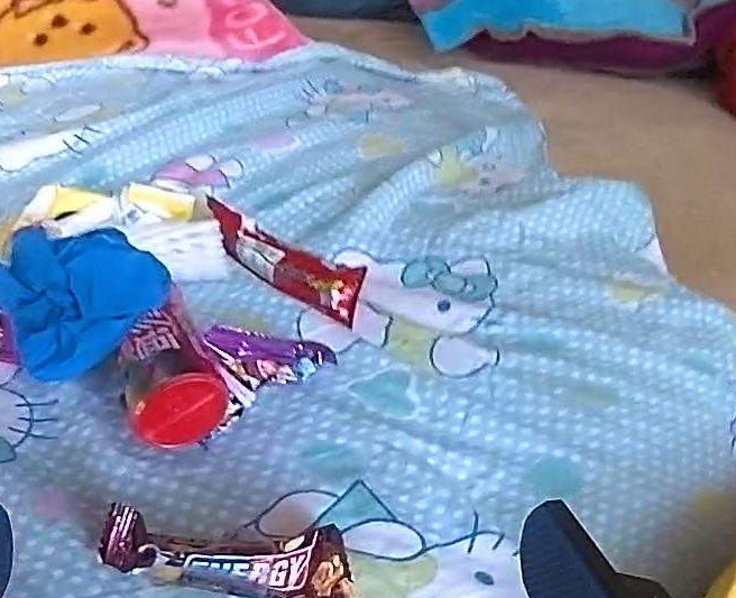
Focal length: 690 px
the purple foil wrapper at 274,352 depth (from camera): 26.0 centimetres
depth reading for the red snack-bar wrapper at 291,267: 33.1 centimetres
distant one of the red end cap at 175,398, the point at 506,221: The point at 506,221
the point at 329,163 distance from viewpoint: 44.6 centimetres
range the purple foil wrapper at 274,352 to the red snack-bar wrapper at 291,267: 7.9 centimetres
real distance the point at 385,541 to the red end cap at 175,398: 8.4 centimetres
the point at 518,45 distance to camera: 73.8 centimetres
depth to the point at 377,224: 38.8 centimetres
